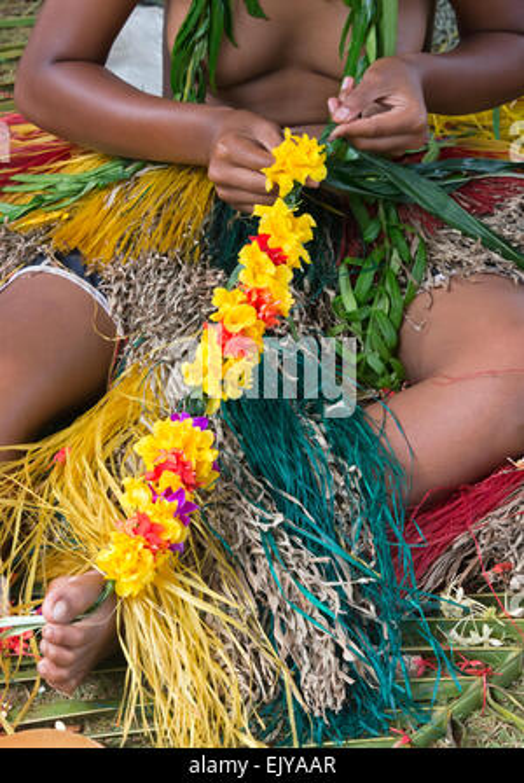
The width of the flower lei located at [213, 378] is 0.05 meters.
